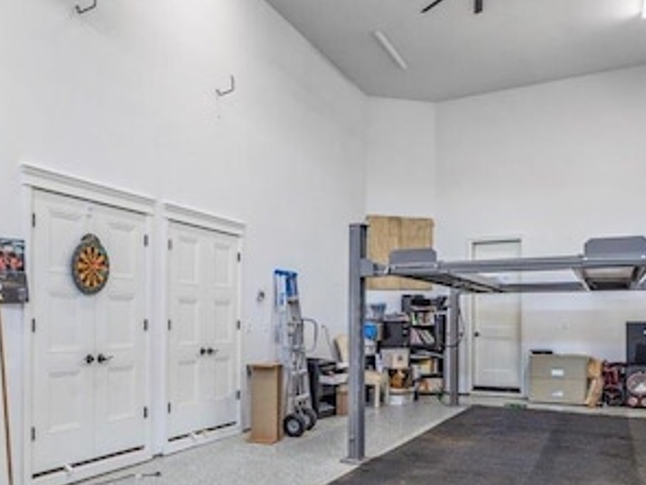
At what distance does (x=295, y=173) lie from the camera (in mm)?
8115

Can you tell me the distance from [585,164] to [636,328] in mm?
2569

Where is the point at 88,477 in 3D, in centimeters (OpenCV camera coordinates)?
(-180, 179, 439)

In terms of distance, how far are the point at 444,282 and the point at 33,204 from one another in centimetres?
486

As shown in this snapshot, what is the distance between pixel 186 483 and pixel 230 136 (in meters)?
3.69

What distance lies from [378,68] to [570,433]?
575 centimetres

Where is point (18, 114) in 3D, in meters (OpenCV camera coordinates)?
(-2.09, -0.87, 4.18)

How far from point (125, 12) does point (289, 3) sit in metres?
2.92

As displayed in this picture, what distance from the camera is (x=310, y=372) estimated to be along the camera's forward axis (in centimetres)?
749

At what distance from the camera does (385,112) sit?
11.0 meters

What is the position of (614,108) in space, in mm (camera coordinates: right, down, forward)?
(4202, -1883, 10283)

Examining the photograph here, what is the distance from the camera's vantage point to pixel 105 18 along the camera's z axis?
5.05 metres

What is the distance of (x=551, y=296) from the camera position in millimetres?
10186

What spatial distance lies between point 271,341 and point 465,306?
174 inches

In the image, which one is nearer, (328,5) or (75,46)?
(75,46)

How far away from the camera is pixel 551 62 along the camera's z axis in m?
9.91

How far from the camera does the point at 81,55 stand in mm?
4778

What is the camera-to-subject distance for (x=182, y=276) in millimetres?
5741

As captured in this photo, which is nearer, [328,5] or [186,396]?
[186,396]

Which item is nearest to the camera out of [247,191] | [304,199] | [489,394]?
[247,191]

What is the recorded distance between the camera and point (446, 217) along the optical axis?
10936 millimetres

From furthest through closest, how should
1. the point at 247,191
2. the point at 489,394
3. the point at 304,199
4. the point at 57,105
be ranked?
the point at 489,394 → the point at 304,199 → the point at 247,191 → the point at 57,105

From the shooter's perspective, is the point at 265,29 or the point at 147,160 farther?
the point at 265,29
